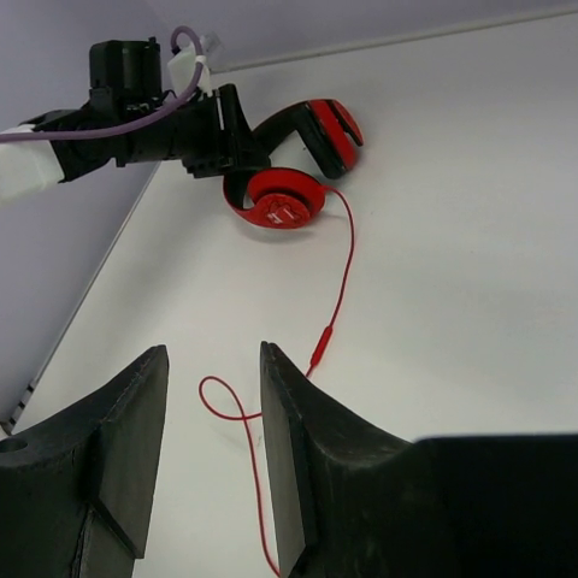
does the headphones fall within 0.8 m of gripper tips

yes

